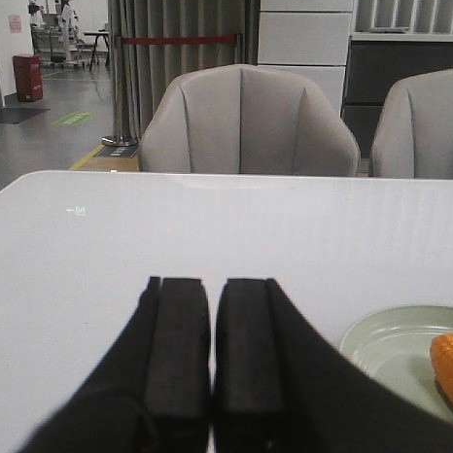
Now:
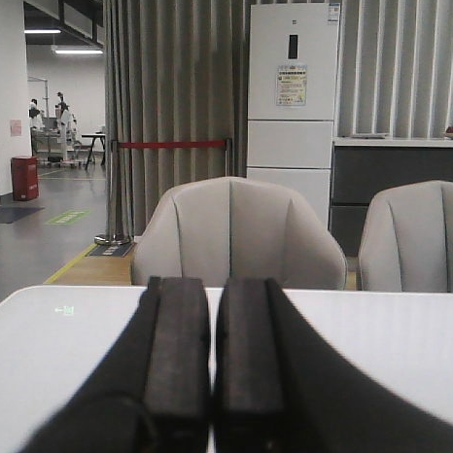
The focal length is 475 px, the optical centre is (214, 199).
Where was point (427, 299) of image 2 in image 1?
[441, 185]
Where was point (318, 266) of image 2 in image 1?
[330, 156]
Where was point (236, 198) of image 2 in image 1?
[247, 87]
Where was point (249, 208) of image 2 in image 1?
[260, 97]
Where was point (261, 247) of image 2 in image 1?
[271, 137]
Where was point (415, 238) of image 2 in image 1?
[432, 128]
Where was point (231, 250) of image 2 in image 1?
[241, 141]
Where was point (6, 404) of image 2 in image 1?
[19, 271]
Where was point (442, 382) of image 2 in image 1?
out of view
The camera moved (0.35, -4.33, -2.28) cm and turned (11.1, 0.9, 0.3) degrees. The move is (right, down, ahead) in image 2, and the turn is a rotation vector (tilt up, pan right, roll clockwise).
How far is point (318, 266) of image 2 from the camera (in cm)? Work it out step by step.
In image 1: (330, 156)
Lens distortion: small
Without the rotation = (330, 156) rotated by (-11.1, -0.9, -0.3) degrees = (322, 248)
Disparity in y = 248 − 266 = -18 px
Pixels from centre = 248 − 199 = 49 px
Depth = (focal length × move down − pixels from centre × move ahead) ÷ disparity = (475 × (-4.33) − 49 × (-2.28)) ÷ (-18) = (-2056.75 − (-111.72)) ÷ (-18) = -1945.03 ÷ (-18) = 108.1 cm
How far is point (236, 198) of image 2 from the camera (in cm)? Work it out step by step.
In image 1: (247, 87)
Lens distortion: small
Without the rotation = (247, 87) rotated by (-11.1, -0.9, -0.3) degrees = (238, 181)
Disparity in y = 181 − 198 = -17 px
Pixels from centre = 181 − 199 = -18 px
Depth = (focal length × move down − pixels from centre × move ahead) ÷ disparity = (475 × (-4.33) − (-18) × (-2.28)) ÷ (-17) = (-2056.75 − 41.04) ÷ (-17) = -2097.79 ÷ (-17) = 123.4 cm
